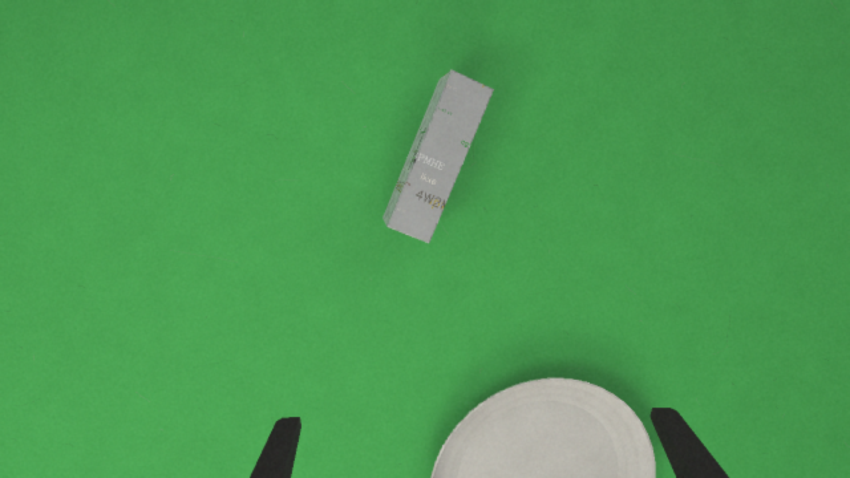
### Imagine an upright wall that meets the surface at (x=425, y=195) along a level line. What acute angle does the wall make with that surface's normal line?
0°.

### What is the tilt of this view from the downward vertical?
12°.

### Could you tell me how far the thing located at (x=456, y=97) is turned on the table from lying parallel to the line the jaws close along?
66°.

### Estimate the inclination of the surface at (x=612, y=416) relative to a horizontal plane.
22°.

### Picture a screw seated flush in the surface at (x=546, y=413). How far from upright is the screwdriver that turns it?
0°.

